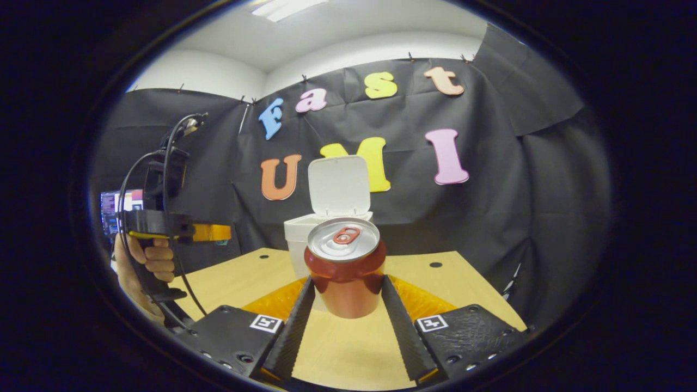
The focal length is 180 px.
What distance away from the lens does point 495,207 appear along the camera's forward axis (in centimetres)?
60.9

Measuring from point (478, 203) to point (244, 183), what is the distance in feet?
4.586

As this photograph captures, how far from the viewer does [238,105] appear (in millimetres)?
1003

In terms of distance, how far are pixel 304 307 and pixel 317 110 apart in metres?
1.130

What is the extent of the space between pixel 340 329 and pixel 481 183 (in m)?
0.834

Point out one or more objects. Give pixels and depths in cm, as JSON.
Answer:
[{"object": "bin", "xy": [296, 234], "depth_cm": 37.3}, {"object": "red pop can", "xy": [346, 278], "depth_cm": 9.9}]

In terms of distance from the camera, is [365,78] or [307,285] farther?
[365,78]

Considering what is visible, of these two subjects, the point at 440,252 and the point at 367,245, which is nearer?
the point at 367,245

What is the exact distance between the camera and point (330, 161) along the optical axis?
0.531 meters

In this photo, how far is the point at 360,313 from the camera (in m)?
0.122

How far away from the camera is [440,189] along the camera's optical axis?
0.713m

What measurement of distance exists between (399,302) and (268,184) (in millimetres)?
1104

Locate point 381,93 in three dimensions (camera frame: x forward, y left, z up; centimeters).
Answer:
(80.1, -17.3, 69.3)

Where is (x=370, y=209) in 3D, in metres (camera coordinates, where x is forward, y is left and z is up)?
(0.842, -0.092, -0.046)

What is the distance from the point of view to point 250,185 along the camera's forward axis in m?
1.039

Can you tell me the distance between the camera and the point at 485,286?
0.368 meters

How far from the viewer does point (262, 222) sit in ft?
3.366

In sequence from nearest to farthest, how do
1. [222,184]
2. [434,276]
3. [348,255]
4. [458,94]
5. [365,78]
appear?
[348,255]
[434,276]
[458,94]
[365,78]
[222,184]
